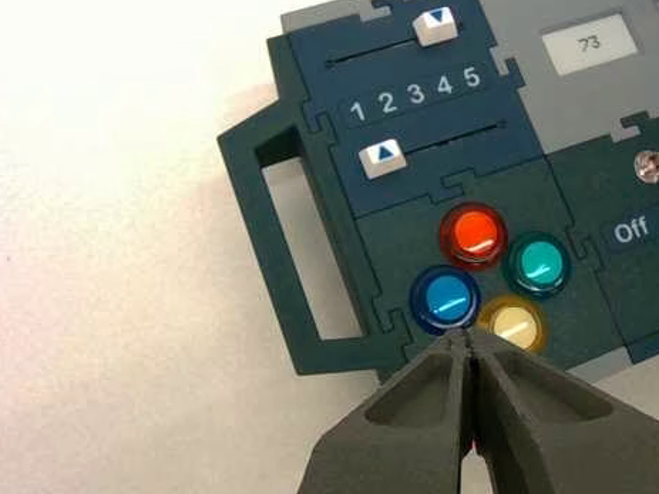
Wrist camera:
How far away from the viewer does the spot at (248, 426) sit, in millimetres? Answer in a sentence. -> From the lens, the spot at (248, 426) is about 354 mm away.
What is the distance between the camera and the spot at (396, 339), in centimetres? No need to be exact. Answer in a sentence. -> Looking through the camera, the spot at (396, 339) is about 27 cm away.
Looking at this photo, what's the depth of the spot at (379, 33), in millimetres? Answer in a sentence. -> The camera sees the spot at (379, 33) at a depth of 305 mm.
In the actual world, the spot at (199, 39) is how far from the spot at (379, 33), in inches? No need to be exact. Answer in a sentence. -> Measured in 3D, the distance from the spot at (199, 39) to the spot at (379, 33) is 6 in.
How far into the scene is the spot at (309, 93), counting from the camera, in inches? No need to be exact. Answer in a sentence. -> From the viewpoint of this photo, the spot at (309, 93) is 12 in away.
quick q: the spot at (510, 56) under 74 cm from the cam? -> yes
